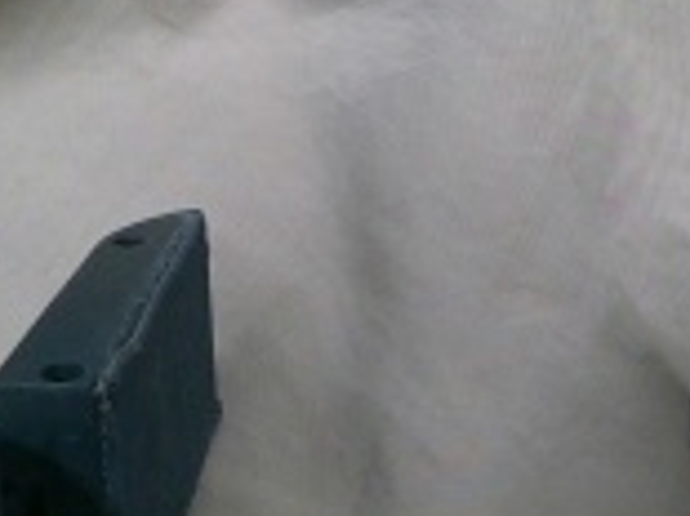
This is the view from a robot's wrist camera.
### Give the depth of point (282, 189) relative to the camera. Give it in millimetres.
164 mm

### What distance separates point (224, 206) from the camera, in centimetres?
16.4 cm

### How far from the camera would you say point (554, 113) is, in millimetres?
159 mm

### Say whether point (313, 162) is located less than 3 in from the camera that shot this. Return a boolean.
False

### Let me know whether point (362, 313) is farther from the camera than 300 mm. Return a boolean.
False

